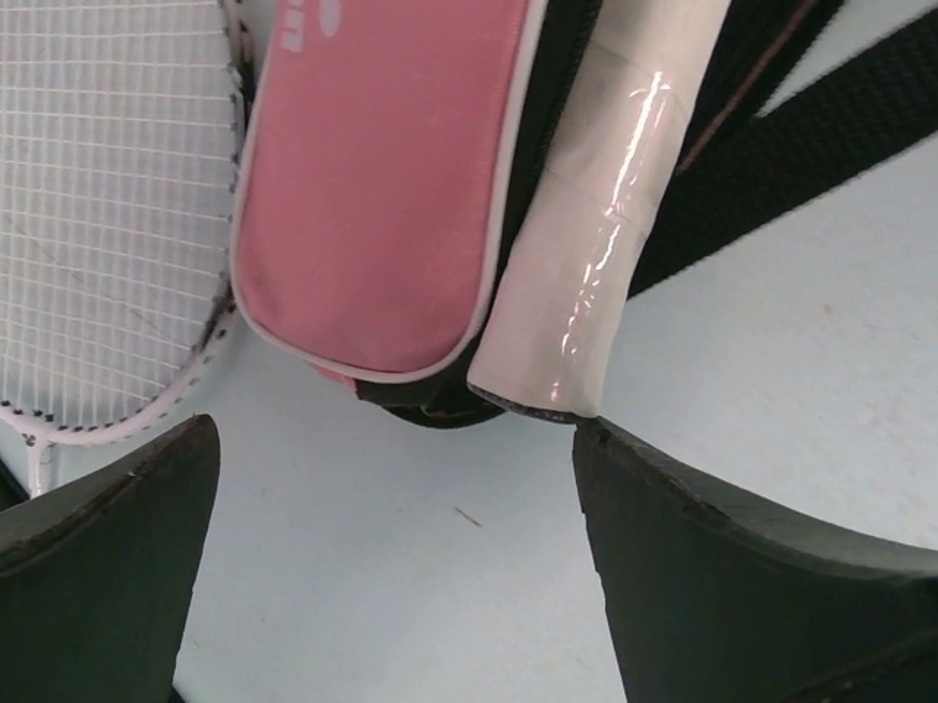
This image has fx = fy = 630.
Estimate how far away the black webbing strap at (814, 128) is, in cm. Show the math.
Physical size ≈ 2.3 cm
Edge pixels: (797, 96), (844, 180)
Size in pixels = √((844 - 797)² + (180 - 96)²) = 96 px
Distance = focal length · physical size / size in pixels = 630 · 2.3 / 96 = 15.1 cm
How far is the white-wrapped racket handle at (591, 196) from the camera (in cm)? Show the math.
Physical size ≈ 2.4 cm
Edge pixels: (540, 180), (654, 216)
Size in pixels = √((654 - 540)² + (216 - 180)²) = 120 px
Distance = focal length · physical size / size in pixels = 630 · 2.4 / 120 = 12.6 cm
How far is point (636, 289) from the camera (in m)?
0.171
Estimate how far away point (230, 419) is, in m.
0.239
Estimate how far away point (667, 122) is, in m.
0.126
